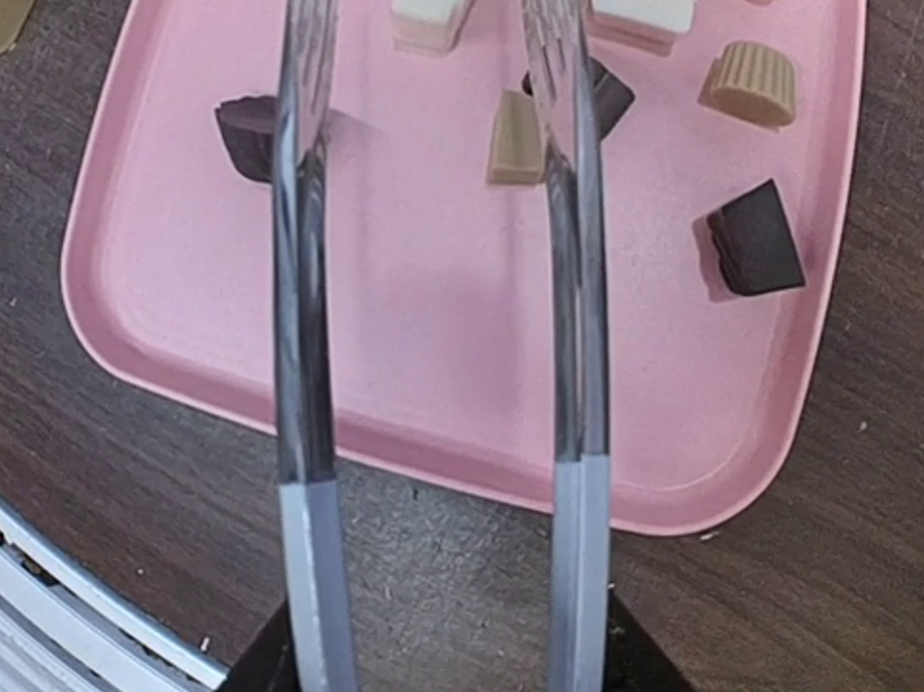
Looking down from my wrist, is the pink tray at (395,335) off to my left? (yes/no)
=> yes
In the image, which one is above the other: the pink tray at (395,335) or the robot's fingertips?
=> the pink tray at (395,335)
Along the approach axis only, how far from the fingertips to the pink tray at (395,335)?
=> 9.4 centimetres
